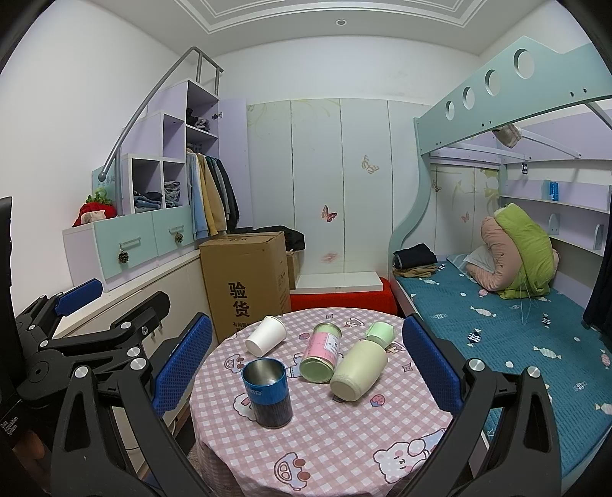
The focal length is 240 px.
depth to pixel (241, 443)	0.26 m
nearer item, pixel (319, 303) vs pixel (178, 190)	pixel (178, 190)
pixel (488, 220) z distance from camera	1.33 m
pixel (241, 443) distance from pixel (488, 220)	1.85 m
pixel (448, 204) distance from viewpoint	1.71 m
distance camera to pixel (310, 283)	1.75 m
